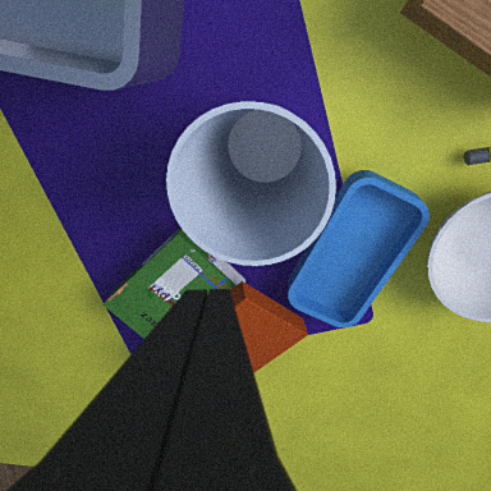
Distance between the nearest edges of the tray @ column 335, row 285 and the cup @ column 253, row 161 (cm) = 3
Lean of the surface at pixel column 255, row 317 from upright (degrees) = 69
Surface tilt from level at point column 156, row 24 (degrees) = 90
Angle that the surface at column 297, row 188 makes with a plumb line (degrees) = 7
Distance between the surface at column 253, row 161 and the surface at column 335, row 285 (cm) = 12
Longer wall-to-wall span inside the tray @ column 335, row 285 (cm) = 11
